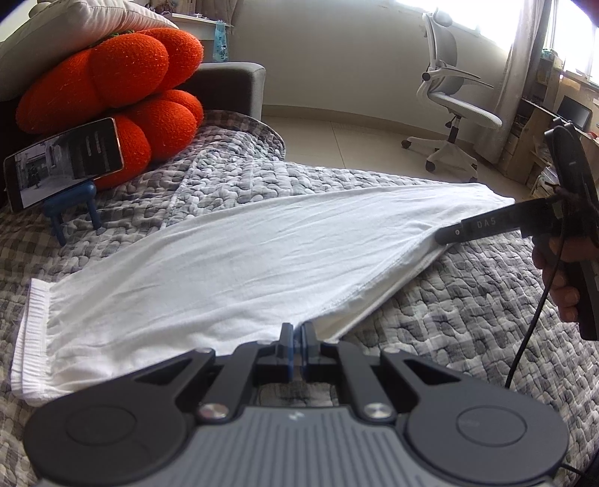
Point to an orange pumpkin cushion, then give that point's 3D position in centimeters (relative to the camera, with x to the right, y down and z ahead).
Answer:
[112, 93], at (-25.5, -23.8, 27.4)

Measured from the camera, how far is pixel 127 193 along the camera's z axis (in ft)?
1.116

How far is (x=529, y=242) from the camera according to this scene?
334 millimetres

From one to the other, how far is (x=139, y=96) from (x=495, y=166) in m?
2.538

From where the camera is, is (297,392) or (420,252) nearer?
(297,392)

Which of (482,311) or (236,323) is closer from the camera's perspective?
(236,323)

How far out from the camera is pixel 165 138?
0.365 meters

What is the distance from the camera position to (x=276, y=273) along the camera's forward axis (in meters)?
0.230

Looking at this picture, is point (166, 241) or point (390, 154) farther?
point (390, 154)

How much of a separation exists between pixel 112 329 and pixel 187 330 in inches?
2.69

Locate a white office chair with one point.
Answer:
[449,97]

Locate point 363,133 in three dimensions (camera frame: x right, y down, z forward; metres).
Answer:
(0.487, -0.929, 1.810)

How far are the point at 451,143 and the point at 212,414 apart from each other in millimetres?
1952

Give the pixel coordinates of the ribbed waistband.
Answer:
(32, 333)

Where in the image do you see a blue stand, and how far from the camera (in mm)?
(70, 198), 239 mm

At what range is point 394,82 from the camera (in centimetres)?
169.8

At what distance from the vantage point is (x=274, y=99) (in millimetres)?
1828

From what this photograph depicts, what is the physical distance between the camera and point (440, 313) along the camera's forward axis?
0.227 m

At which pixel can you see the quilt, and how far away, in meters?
(468, 299), 0.241 meters

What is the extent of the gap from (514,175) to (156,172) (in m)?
2.520

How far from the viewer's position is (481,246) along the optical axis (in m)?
0.305

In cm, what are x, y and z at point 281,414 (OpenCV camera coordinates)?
(-0.3, 3.7, 6.2)
